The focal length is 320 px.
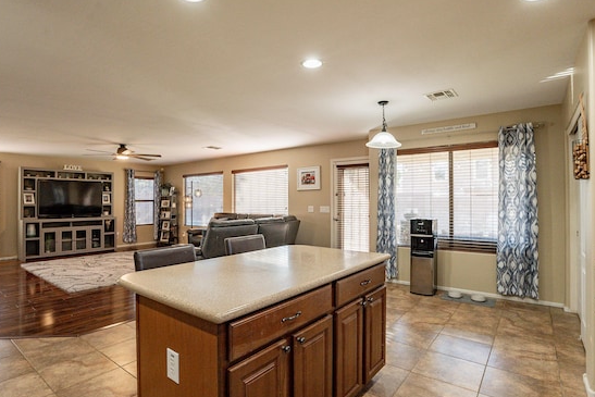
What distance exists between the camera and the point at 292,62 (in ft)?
9.21

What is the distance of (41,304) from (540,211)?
6.44 metres

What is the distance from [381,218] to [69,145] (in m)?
6.12

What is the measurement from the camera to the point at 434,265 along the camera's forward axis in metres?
4.83

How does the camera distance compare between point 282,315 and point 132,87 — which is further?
point 132,87

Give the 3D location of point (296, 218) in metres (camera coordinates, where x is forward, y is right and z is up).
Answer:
(6.97, -0.04, -0.42)

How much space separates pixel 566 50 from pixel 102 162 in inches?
375

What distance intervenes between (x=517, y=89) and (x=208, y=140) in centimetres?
477

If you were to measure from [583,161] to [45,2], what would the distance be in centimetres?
372

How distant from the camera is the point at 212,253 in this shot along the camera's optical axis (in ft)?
16.4

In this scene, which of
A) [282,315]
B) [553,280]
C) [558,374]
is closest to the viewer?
[282,315]

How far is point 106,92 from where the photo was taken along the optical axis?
3414 millimetres

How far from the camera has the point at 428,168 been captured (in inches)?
199

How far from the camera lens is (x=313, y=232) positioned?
22.3 ft

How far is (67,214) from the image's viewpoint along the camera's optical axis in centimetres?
778

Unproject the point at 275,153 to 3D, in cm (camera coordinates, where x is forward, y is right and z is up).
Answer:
(736, -51, 101)

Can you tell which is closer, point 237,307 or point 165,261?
point 237,307

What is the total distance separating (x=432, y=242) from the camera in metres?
4.71

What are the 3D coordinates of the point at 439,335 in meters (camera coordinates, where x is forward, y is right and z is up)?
(3.29, 1.41, -1.36)

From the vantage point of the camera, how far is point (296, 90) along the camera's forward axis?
351cm

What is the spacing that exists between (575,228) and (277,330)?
3.91 metres

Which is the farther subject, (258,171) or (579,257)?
(258,171)

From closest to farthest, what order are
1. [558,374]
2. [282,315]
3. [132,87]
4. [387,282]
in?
[282,315] < [558,374] < [132,87] < [387,282]
